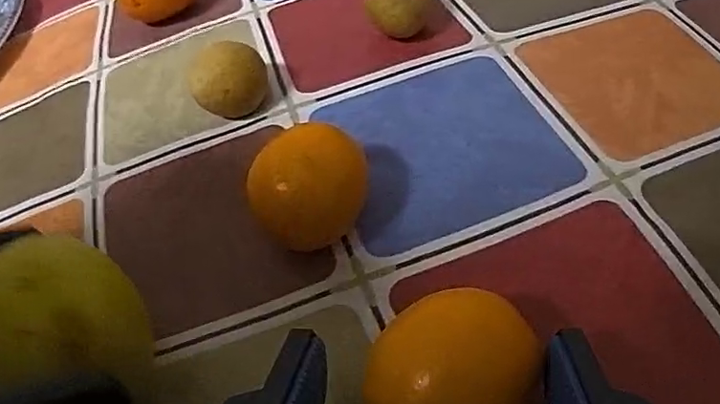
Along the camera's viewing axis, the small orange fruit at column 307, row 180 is 14.4 cm out.
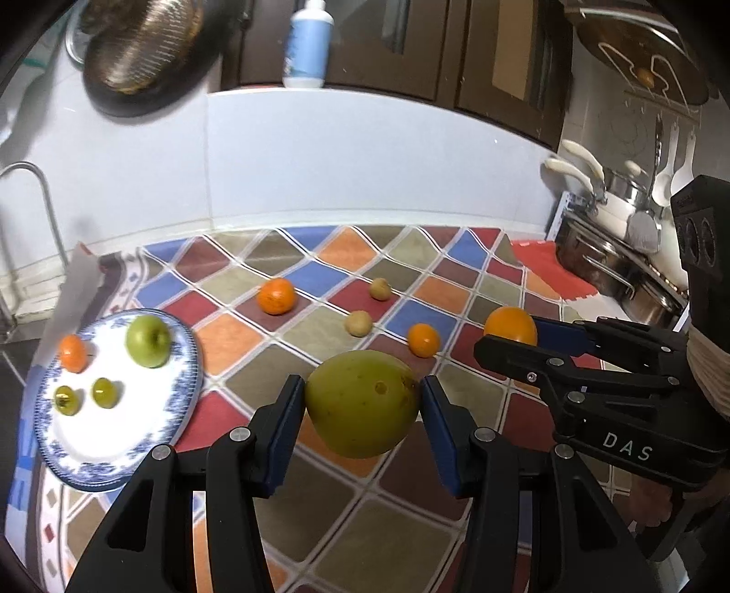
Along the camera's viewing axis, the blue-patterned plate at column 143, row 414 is 17.1 cm out.
